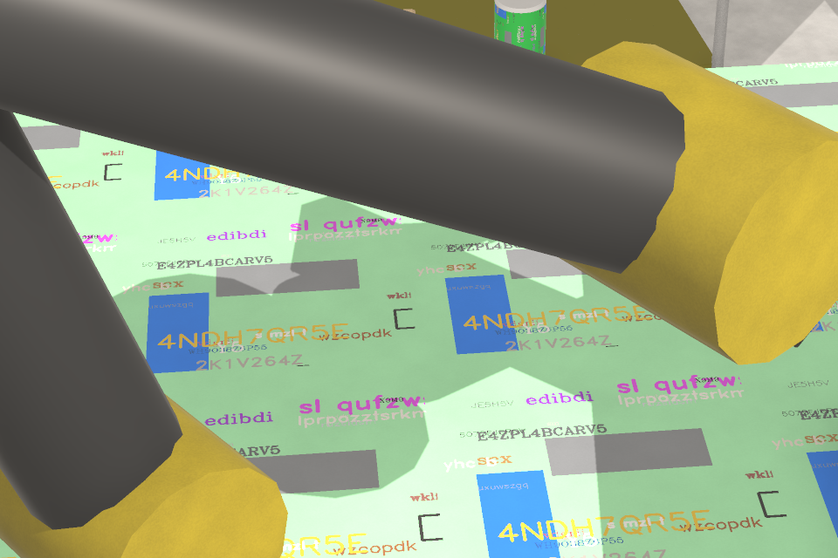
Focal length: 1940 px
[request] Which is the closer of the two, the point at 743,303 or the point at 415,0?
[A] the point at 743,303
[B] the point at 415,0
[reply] A
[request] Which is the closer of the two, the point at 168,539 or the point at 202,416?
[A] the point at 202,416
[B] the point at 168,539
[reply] B
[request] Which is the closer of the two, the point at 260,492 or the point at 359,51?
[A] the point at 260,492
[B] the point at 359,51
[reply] B
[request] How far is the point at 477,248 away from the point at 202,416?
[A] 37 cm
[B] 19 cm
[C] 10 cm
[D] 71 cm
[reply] B
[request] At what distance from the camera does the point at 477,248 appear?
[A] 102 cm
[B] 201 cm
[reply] A
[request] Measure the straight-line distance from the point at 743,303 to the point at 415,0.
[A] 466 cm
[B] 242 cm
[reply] B
